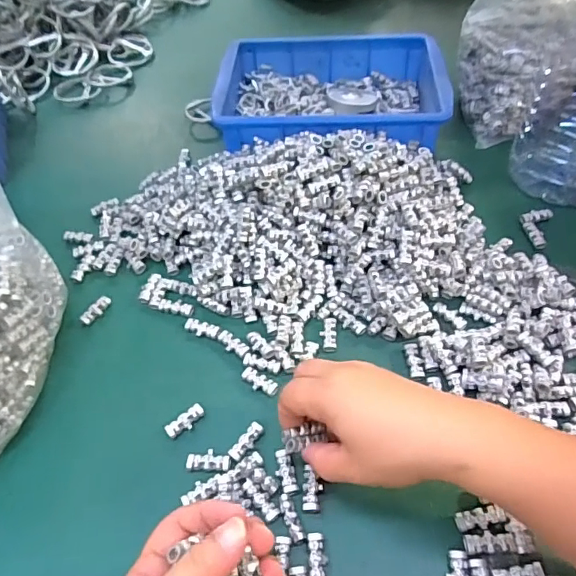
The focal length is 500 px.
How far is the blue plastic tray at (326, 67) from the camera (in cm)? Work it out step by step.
Edge pixels: (212, 92), (453, 91)
Real size ≈ 27.6 cm
Apparent size = sqrt((453 - 212)^2 + (92 - 91)^2) = 241 px
Depth = focal length * real size / apparent size = 500 * 27.6 / 241 = 57.3 cm
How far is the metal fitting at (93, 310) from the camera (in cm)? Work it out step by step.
Edge pixels: (81, 322), (110, 298)
Real size ≈ 3.3 cm
Apparent size = sqrt((110 - 81)^2 + (322 - 298)^2) = 38 px
Depth = focal length * real size / apparent size = 500 * 3.3 / 38 = 43.4 cm
